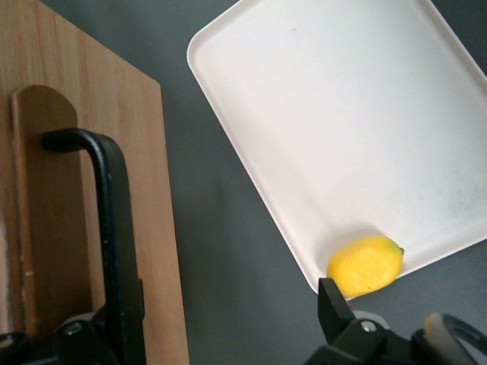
The horizontal offset in the image from the tool tip to the yellow lemon @ <366, 265> is 0.131 m to the right.
The estimated depth of the yellow lemon @ <366, 265> from the camera is 0.299 m.
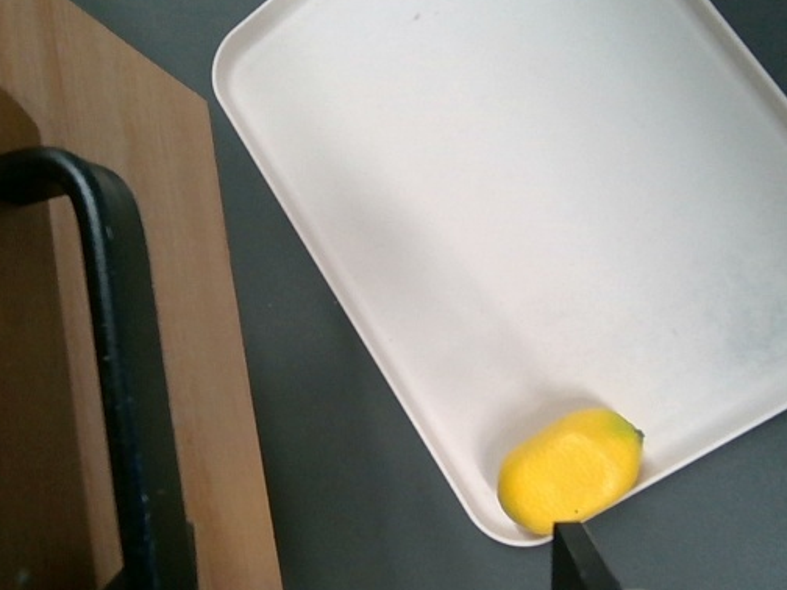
The horizontal offset in the image from the tool tip to the yellow lemon @ <572, 470> is 0.094 m to the right.
The estimated depth of the yellow lemon @ <572, 470> from the camera is 0.310 m.
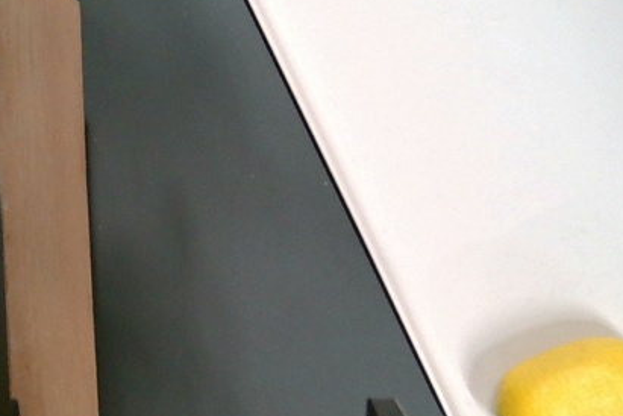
The horizontal offset in the image from the tool tip to the yellow lemon @ <587, 398> is 0.187 m to the right.
The estimated depth of the yellow lemon @ <587, 398> from the camera is 0.284 m.
